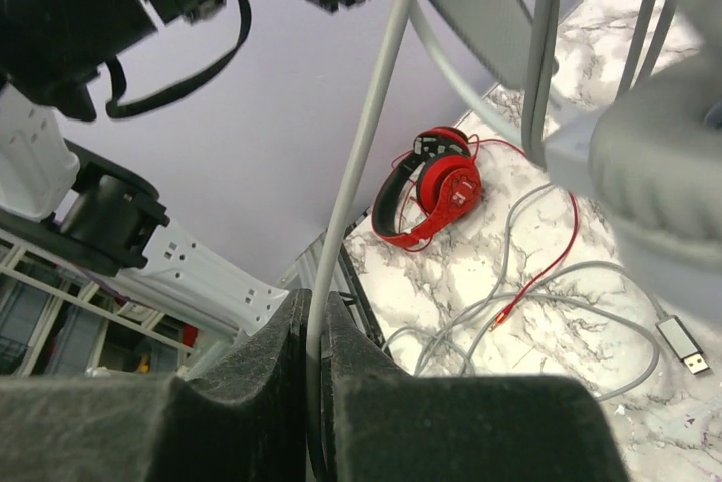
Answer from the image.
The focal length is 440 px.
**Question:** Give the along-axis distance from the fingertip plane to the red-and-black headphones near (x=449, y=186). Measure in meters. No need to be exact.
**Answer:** roughly 0.33 meters

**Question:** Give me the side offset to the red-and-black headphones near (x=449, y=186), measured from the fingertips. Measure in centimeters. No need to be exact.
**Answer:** 16 centimeters right

